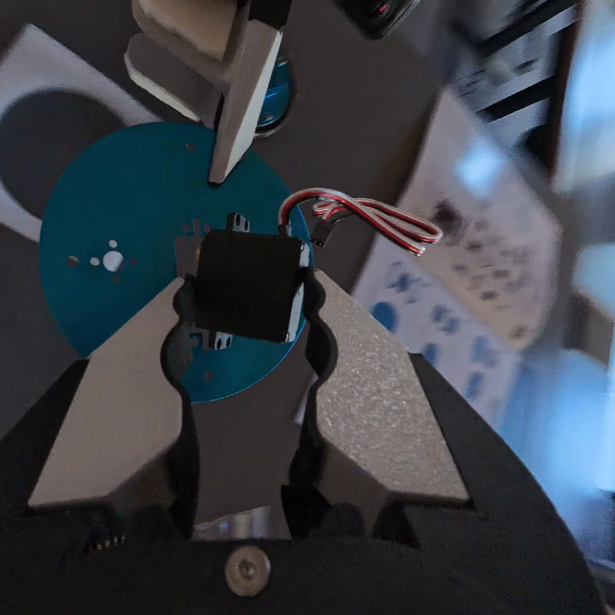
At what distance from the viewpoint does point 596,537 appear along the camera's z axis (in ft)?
5.728

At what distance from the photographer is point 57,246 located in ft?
0.421

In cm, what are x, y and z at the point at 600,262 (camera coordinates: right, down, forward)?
(116.5, -18.6, 172.7)

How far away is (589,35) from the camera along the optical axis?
166.5 cm

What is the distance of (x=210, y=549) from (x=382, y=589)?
23 mm

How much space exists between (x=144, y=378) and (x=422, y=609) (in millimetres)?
65

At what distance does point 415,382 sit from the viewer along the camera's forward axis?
90 millimetres

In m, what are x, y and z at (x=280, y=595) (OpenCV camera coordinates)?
(-0.004, 0.037, 0.048)

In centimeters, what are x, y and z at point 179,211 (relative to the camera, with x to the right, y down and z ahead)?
(-5.6, -4.2, 15.4)

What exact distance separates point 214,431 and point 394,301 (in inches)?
8.99

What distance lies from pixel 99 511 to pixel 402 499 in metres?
0.050

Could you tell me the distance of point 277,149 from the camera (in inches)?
13.06

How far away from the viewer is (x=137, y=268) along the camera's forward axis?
144mm

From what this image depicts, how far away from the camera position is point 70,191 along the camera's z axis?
0.132m

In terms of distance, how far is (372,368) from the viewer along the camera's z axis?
93mm

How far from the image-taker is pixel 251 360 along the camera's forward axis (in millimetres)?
168
